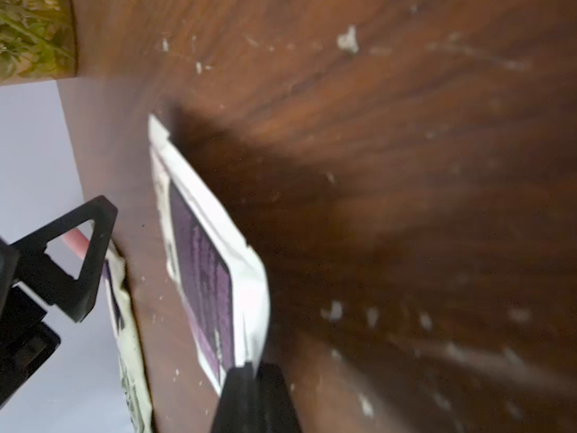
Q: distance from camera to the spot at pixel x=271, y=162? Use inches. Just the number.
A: 4
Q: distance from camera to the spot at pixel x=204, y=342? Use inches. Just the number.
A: 6
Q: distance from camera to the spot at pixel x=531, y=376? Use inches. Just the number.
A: 3
